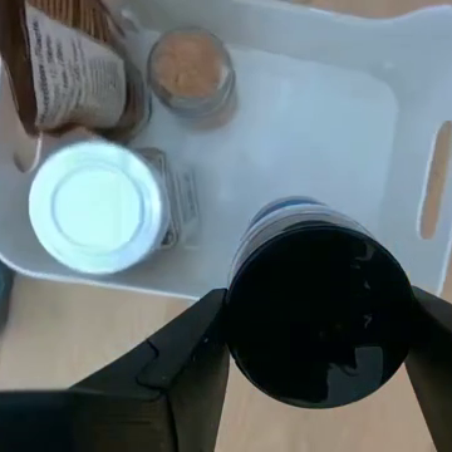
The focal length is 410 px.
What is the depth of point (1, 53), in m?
0.12
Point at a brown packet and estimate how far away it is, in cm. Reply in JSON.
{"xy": [57, 63], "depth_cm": 14.3}
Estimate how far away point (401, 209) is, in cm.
23.4
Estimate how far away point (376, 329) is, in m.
0.09
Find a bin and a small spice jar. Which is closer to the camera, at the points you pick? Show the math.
Bin: pixel (371, 113), depth: about 24.6 cm
Small spice jar: pixel (191, 69), depth: about 17.9 cm
Depths: 17.9 < 24.6
Closer: small spice jar
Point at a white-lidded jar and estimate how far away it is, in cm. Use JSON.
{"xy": [97, 207], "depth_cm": 13.4}
